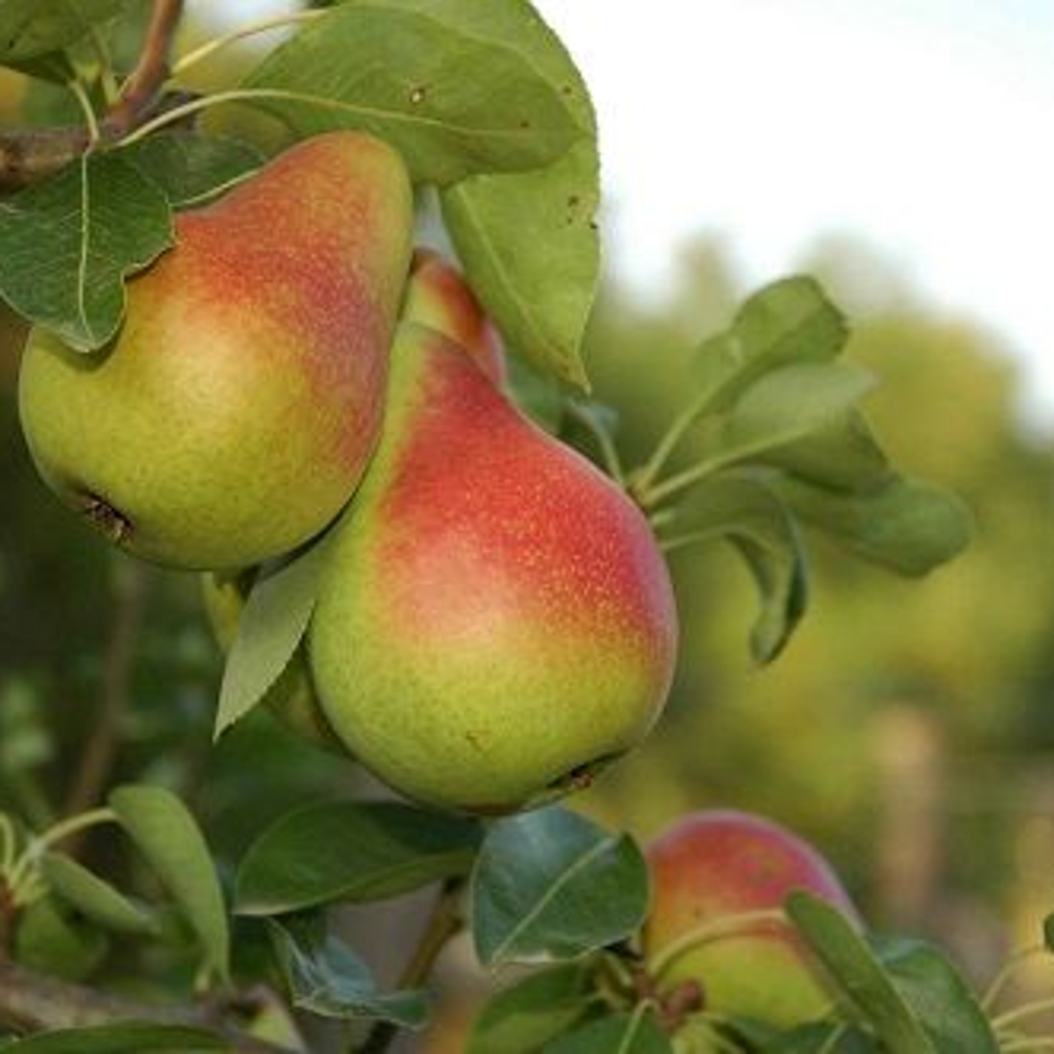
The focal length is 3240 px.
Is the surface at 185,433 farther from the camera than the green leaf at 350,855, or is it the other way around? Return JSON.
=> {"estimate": "green leaf at 350,855"}
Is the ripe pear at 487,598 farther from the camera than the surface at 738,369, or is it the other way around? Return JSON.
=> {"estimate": "surface at 738,369"}
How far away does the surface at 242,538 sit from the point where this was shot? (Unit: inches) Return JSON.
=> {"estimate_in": 21.9}
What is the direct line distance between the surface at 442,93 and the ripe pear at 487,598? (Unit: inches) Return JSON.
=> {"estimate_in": 3.6}
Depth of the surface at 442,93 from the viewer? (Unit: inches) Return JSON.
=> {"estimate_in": 22.9}
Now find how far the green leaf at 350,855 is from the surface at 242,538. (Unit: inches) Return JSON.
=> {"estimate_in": 4.9}
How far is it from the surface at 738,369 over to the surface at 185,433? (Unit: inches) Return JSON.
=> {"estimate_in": 8.1}
